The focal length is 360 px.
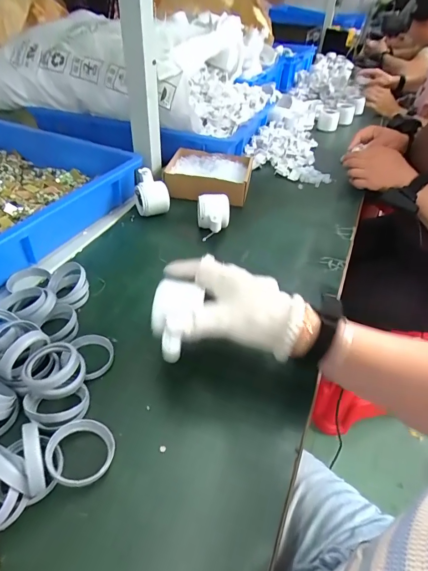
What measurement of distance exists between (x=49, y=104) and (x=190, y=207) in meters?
0.520

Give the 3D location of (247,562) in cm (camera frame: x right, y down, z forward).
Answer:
(2.6, 21.7, 28.0)

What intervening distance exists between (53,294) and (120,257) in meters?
0.137

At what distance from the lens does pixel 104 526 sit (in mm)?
296

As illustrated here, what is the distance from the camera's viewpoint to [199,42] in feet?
3.006

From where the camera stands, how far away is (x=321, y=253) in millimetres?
599

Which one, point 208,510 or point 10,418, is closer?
point 208,510

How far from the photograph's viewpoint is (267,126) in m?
0.996

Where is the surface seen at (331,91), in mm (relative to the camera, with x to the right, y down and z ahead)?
(507, -836, 1536)

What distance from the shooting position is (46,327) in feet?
1.550

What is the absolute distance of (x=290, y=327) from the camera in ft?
1.106

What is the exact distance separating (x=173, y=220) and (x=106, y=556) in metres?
0.543

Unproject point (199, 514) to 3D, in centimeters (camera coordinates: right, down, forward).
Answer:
(-1.3, 19.5, 30.4)

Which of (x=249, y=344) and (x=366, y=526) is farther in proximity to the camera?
(x=366, y=526)

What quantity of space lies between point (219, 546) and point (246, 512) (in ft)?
0.110

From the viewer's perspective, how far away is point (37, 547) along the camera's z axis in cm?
28.5

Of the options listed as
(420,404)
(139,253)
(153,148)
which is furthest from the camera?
(153,148)

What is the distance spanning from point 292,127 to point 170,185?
0.548 meters

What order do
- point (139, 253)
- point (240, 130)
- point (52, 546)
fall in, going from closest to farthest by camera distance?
1. point (52, 546)
2. point (139, 253)
3. point (240, 130)

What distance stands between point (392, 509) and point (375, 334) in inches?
39.40

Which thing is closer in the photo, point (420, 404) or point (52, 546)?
point (52, 546)

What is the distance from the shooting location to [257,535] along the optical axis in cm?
29.3

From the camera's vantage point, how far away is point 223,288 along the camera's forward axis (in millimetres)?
367
